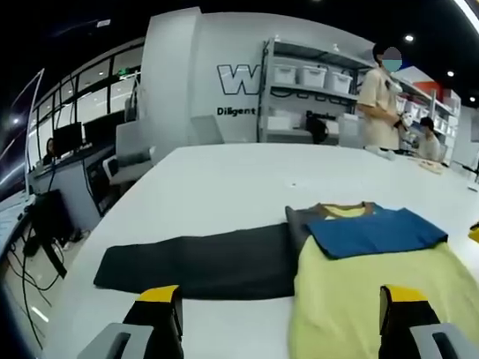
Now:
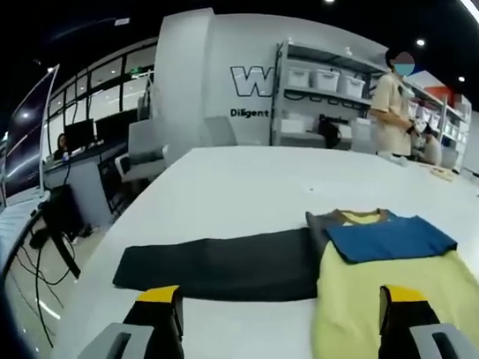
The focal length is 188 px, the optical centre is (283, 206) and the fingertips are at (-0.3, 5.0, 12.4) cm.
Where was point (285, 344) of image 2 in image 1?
[261, 344]
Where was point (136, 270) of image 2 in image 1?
[117, 270]
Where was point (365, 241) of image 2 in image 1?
[349, 235]
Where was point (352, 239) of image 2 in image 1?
[334, 233]
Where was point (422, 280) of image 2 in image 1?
[411, 274]
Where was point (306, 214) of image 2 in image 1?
[286, 209]
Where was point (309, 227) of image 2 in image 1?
[288, 222]
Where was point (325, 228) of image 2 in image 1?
[306, 222]
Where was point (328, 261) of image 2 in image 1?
[307, 257]
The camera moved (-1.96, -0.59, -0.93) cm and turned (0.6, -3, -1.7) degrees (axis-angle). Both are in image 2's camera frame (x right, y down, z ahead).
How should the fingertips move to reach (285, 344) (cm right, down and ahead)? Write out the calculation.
In image 1: (261, 344)
Lens distortion: too large to triangulate
Depth ≈ 15.4 cm
Right of the camera ≈ 0.1 cm
Down from the camera ≈ 14.1 cm
Offset = (right, down, depth) - fingertips = (0.1, 14.1, 15.4) - (-0.3, 5.0, 12.4) = (0.4, 9.1, 3.0) cm
Between the fingers? no
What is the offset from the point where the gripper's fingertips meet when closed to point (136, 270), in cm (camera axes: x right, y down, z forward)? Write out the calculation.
In image 1: (117, 270)
Lens distortion: too large to triangulate
Depth ≈ 19.9 cm
Right of the camera ≈ -21.5 cm
Down from the camera ≈ 9.4 cm
Offset = (right, down, depth) - fingertips = (-21.5, 9.4, 19.9) - (-0.3, 5.0, 12.4) = (-21.2, 4.4, 7.5) cm
Between the fingers? no
